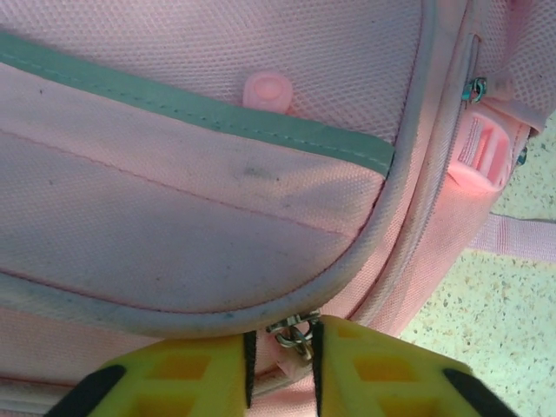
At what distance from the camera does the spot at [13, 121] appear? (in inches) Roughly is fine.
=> 3 in.
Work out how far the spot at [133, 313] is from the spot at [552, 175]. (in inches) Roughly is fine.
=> 11 in.
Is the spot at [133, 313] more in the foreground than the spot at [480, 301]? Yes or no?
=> Yes.
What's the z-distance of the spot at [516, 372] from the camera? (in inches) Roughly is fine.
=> 8 in.
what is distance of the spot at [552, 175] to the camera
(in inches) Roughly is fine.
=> 9 in.
